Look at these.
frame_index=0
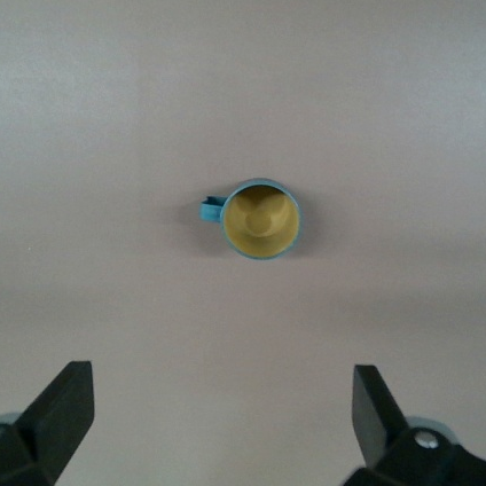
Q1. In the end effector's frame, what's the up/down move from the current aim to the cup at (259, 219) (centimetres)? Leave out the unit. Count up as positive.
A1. +0.7

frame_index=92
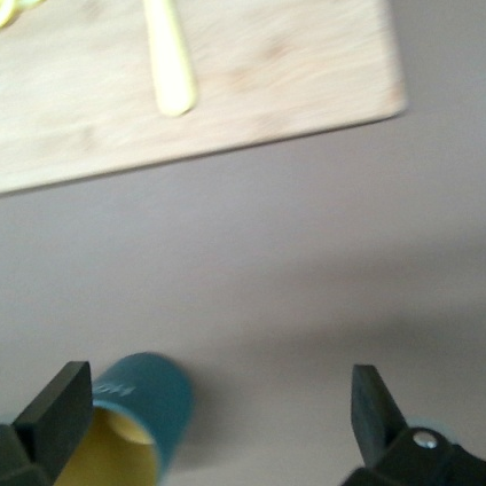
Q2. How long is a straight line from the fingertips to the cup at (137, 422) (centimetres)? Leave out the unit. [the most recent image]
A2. 13.5

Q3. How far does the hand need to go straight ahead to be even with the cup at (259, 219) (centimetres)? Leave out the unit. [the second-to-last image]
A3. 38.4

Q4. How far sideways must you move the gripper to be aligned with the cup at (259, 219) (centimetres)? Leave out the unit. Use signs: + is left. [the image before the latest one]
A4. -1.8

